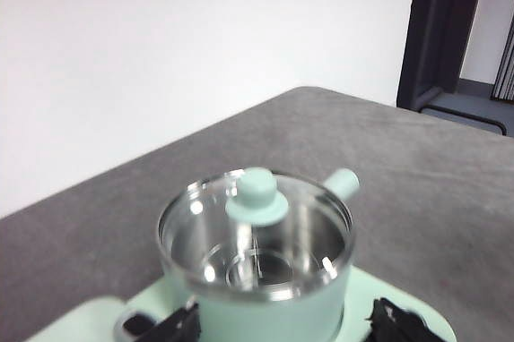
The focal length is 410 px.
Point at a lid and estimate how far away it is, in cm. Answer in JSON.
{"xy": [263, 215], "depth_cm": 30.8}
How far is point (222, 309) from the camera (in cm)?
28.2
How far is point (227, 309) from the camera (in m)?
0.28
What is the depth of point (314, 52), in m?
1.03
